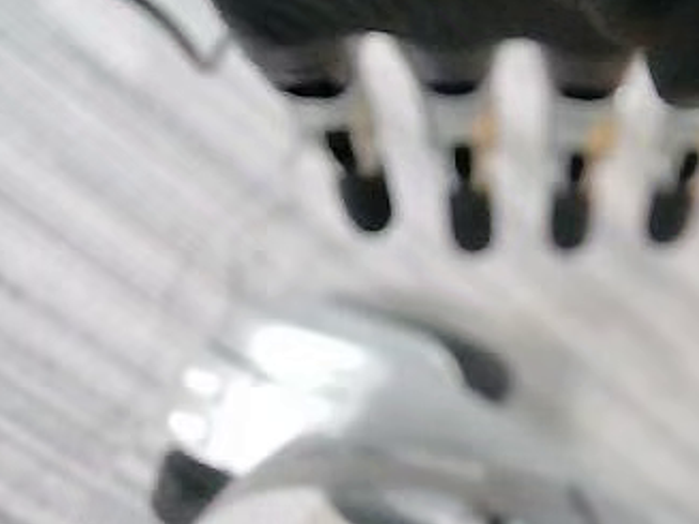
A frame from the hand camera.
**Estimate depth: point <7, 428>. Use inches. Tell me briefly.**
Looking through the camera, point <7, 428> is about 19.6 in away.

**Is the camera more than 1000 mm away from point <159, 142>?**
No.

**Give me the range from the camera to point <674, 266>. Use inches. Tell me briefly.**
The camera sees point <674, 266> at a depth of 22.3 in.

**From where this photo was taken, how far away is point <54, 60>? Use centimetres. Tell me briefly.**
Seen from the camera, point <54, 60> lies at a depth of 52.6 cm.

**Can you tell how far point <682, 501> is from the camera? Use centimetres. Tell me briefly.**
In this image, the depth of point <682, 501> is roughly 53.8 cm.

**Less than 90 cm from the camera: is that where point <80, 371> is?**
Yes.

